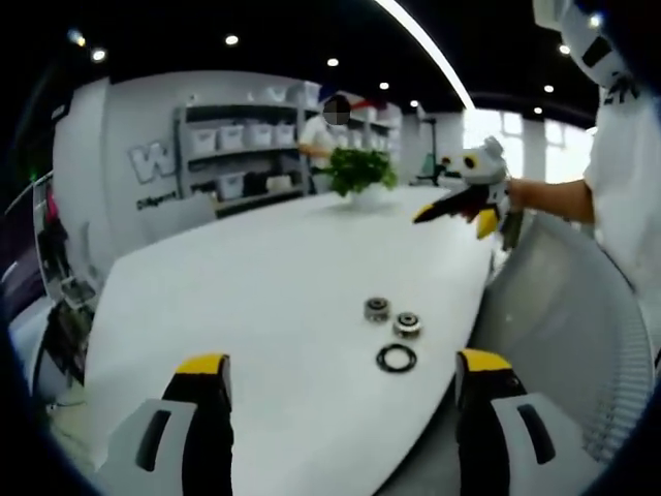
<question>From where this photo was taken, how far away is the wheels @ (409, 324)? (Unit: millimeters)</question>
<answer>~279 millimeters</answer>
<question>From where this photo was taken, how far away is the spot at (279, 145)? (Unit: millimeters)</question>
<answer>~2219 millimeters</answer>
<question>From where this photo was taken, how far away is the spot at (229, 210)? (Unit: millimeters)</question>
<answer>~2490 millimeters</answer>
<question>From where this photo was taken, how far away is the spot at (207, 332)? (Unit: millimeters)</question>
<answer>~295 millimeters</answer>
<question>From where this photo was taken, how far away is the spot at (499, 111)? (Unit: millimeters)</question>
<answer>~3054 millimeters</answer>
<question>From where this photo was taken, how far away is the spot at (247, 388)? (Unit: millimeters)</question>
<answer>~209 millimeters</answer>
